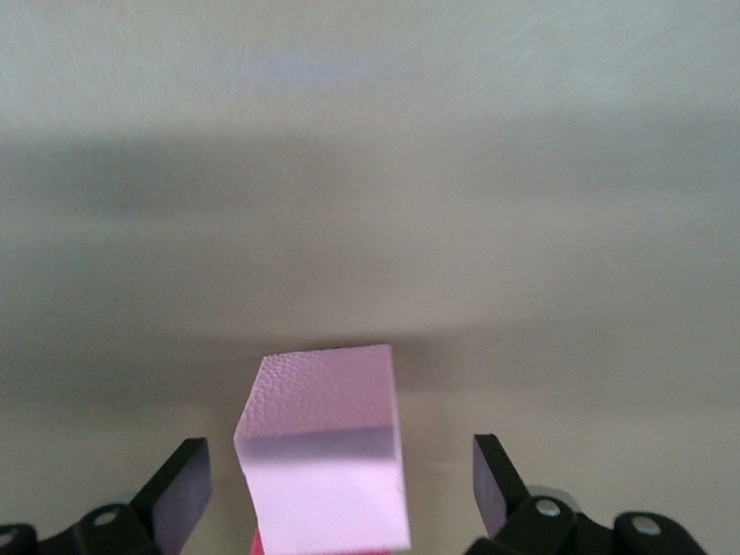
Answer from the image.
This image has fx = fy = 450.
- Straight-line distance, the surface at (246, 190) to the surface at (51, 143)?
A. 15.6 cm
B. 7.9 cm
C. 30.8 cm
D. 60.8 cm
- B.
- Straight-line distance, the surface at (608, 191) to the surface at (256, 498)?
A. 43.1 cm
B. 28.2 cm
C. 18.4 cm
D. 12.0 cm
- C.
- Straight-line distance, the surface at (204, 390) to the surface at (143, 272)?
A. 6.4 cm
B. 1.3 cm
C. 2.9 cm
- A.
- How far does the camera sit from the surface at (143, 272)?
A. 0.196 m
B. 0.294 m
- A.
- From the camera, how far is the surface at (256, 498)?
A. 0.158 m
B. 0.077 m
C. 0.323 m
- A.
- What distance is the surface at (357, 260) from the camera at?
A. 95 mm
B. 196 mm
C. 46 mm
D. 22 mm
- B.
